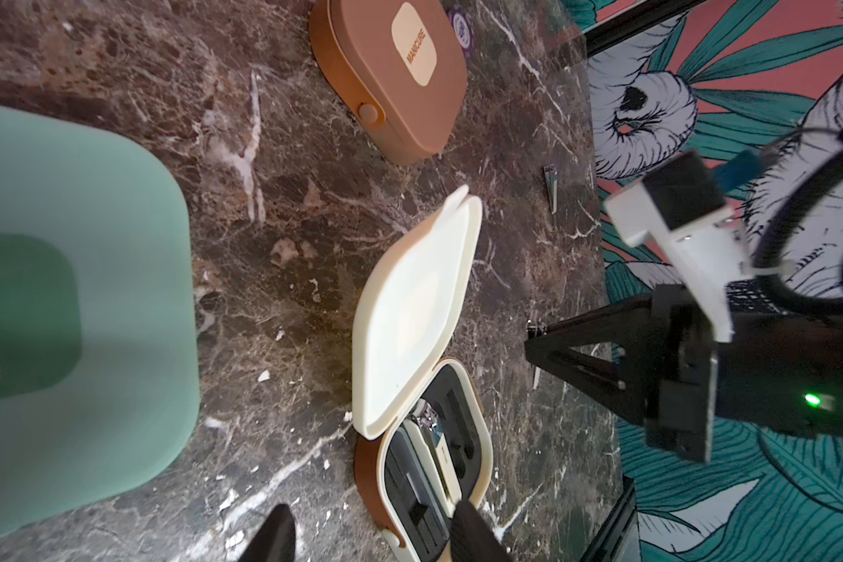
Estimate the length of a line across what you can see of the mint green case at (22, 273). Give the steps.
Physical size ≈ 10.4 cm
Endpoints: (22, 113), (22, 524)
Apparent size = 524 - 113 = 411 px
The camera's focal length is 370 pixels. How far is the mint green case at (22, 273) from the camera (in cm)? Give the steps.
Distance = focal length × physical size / apparent size = 370 × 10.4 / 411 = 9.4 cm
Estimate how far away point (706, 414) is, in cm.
19.0
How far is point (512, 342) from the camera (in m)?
0.367
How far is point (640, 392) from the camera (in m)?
0.224
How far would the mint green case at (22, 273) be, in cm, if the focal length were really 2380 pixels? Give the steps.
Distance = focal length × physical size / apparent size = 2380 × 10.4 / 411 = 60.2 cm
